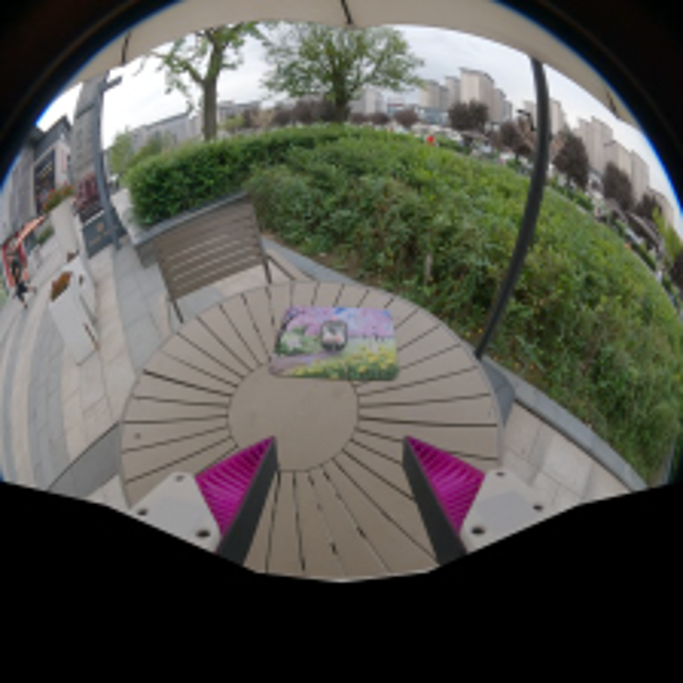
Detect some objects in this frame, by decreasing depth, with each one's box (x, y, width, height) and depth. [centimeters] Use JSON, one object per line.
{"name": "green hedge", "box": [125, 125, 253, 101], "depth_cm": 231.2}
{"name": "brown slatted chair", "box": [152, 195, 119, 128], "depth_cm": 104.4}
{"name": "colorful floral placemat", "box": [271, 308, 128, 73], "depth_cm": 60.1}

